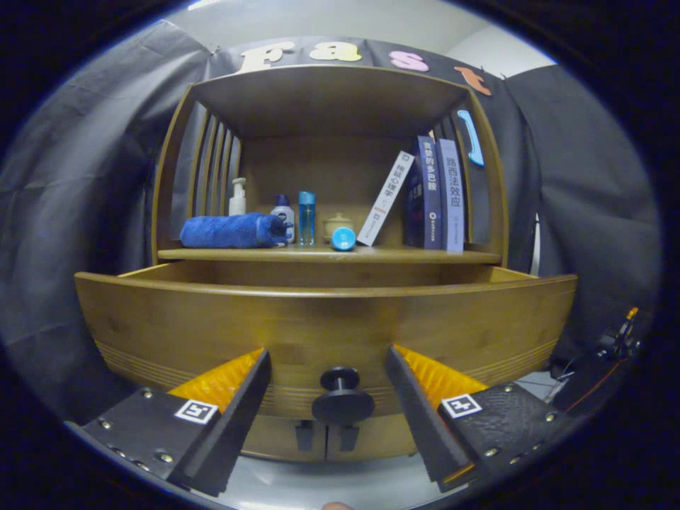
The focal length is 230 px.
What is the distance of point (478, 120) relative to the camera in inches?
11.68

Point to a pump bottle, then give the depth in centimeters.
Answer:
(237, 198), 50.0 centimeters

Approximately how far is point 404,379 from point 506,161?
3.459 feet

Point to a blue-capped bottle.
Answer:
(282, 212)

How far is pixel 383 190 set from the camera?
1.527 feet

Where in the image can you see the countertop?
[408,256]

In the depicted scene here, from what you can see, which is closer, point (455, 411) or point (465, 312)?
point (455, 411)

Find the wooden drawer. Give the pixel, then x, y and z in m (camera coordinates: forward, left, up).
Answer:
(323,322), at (0.142, 0.010, -0.050)

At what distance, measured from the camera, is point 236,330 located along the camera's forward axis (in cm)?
14.0

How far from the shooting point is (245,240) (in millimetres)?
328

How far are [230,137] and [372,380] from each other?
0.653 meters

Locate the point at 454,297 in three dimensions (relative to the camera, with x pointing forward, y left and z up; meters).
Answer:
(0.147, -0.081, -0.033)

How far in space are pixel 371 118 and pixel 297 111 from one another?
0.186 m

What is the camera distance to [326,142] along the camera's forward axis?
0.610 meters

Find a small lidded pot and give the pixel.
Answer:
(337, 223)

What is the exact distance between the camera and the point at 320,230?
61.5 centimetres

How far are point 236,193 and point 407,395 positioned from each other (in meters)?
0.558

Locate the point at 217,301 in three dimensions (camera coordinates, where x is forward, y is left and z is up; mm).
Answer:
(137, 82, -35)

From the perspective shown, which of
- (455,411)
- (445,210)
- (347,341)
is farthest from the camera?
(445,210)

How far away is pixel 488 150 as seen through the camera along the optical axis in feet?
0.968

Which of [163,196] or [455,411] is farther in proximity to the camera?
[163,196]

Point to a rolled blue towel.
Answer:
[231, 231]

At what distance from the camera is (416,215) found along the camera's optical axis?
484 mm
